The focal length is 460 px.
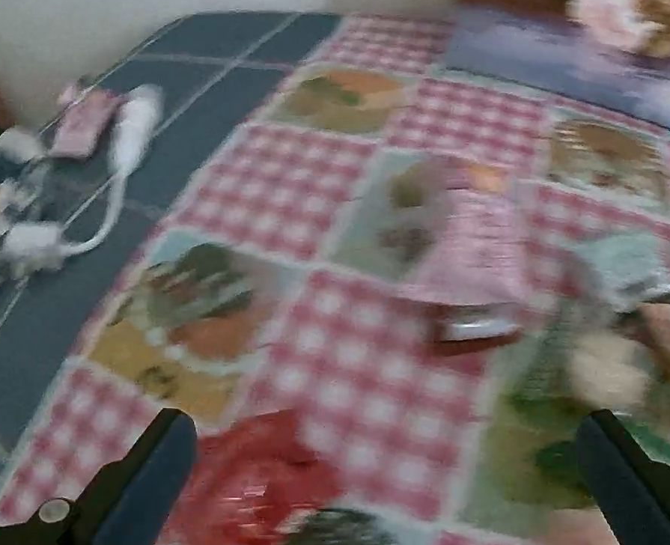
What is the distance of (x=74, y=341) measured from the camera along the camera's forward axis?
283 millimetres

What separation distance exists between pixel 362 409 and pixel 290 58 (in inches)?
15.60

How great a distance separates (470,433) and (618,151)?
280 mm

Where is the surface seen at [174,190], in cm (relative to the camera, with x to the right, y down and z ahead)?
(-13.3, -6.7, 35.9)

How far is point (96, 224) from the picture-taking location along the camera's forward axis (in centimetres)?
34.9

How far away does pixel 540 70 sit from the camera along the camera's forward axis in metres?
0.382

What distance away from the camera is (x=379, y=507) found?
204mm

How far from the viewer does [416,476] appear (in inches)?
8.30

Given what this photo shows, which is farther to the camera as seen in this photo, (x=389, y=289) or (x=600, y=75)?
(x=600, y=75)

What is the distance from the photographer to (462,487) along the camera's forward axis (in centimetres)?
20.3

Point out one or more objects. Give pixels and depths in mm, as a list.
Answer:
- red wrapper (253, 489): 183 mm
- pink packet (469, 247): 217 mm

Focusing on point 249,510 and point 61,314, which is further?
point 61,314

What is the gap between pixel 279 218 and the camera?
12.76 inches

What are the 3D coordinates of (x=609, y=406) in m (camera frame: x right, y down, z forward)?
(0.138, 0.068, 0.196)

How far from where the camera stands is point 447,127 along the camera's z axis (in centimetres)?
36.5

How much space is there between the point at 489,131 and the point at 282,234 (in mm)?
194

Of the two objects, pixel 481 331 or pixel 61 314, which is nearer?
pixel 481 331

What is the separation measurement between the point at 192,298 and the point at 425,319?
150 mm
